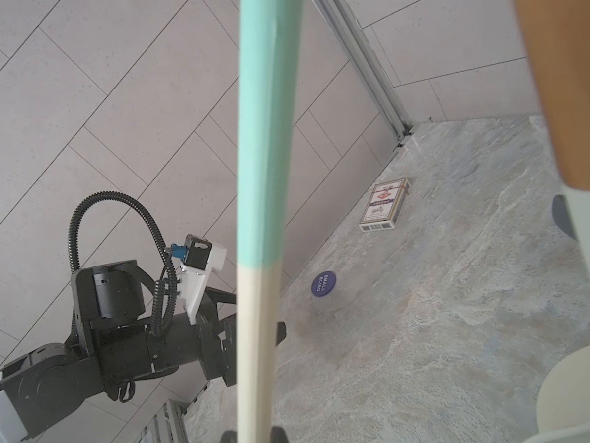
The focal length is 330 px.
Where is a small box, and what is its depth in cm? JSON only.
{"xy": [387, 198], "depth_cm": 58.9}
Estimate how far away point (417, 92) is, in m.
0.624
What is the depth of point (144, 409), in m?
0.701
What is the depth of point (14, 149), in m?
0.522
